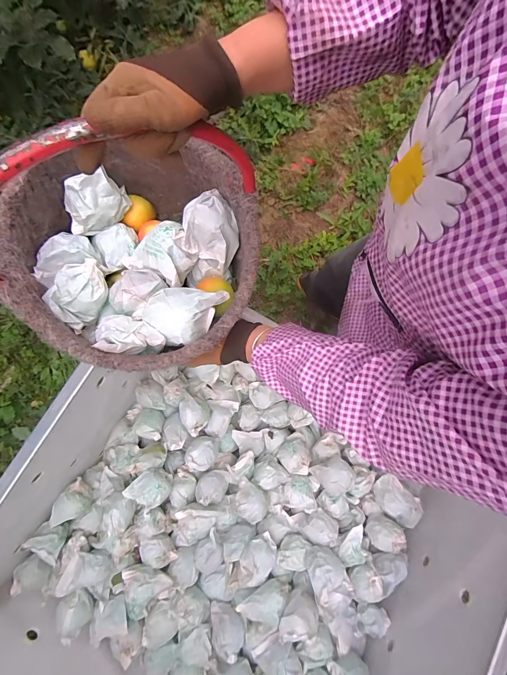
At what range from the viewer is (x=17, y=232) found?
1.525ft

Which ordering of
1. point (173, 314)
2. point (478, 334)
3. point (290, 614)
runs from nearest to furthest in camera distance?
point (478, 334), point (173, 314), point (290, 614)

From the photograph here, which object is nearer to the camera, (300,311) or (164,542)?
(164,542)

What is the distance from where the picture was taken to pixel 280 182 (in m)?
1.609

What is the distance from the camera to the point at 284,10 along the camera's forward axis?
26.5 cm

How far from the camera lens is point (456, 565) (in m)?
0.783

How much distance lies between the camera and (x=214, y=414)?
102.0cm

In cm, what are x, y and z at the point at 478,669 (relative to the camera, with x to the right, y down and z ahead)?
(43.1, 63.5, 60.0)

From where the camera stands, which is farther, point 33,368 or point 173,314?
point 33,368

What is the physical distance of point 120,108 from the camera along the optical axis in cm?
24.9

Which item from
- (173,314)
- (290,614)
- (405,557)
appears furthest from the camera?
(405,557)

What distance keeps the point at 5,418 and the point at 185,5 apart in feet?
7.169

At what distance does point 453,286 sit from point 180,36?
218.8cm

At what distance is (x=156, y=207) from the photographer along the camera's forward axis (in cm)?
65.1

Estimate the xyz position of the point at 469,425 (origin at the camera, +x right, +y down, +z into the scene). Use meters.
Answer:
(0.150, 0.061, 0.218)

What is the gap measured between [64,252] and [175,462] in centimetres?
75.6

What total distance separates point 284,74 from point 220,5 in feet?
6.963

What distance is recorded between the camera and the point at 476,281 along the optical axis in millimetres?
169

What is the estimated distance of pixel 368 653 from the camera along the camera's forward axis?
87.6 centimetres

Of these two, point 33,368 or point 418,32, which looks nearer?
point 418,32

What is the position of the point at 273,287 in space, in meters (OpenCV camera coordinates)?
(0.091, -0.224, 1.397)

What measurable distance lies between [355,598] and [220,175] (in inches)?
44.71

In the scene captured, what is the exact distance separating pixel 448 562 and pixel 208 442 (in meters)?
0.715
